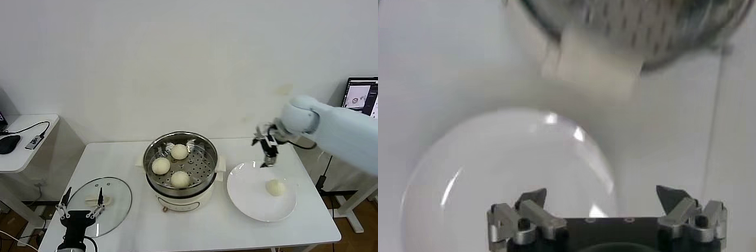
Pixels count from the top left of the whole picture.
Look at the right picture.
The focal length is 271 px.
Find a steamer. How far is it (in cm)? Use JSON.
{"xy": [630, 9], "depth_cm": 32.6}
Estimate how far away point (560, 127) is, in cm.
42.3
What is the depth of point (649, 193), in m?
0.501
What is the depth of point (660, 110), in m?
0.508
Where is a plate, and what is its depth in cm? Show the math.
Pixel: (492, 180)
Edges: (401, 235), (595, 142)
Span in the image = √((595 − 401)² + (235 − 142)²) = 215 px
Real span ≈ 29.9 cm
Depth = focal length × real span ÷ span in the image = 271 × 29.9 ÷ 215 = 37.7 cm
